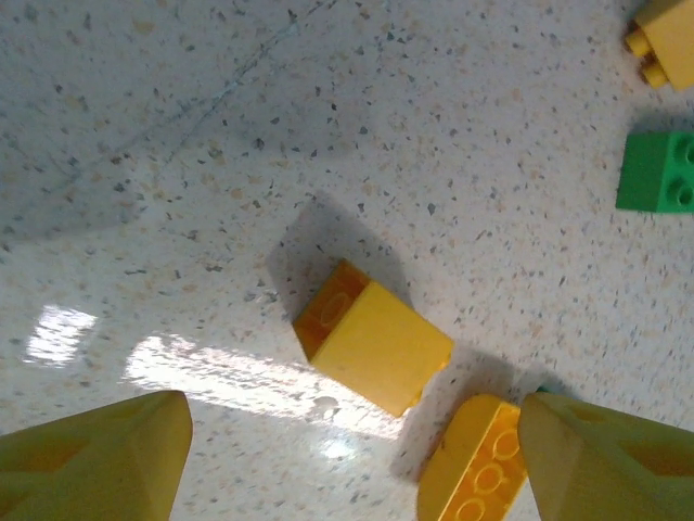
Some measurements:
1. Q: distance between the yellow brick near (374,345) and the point at (229,417)? Give it in centimetres.
6.5
2. Estimate the real-world distance between the point at (324,43) and the point at (309,126). Give it in centimetres.
2.7
3. How far is the yellow brick near (374,345) from where the picture was taken? Give it in centimetres.
12.9
4. Who's closer to the camera, the point at (304,39) or the point at (432,263)?
point at (304,39)
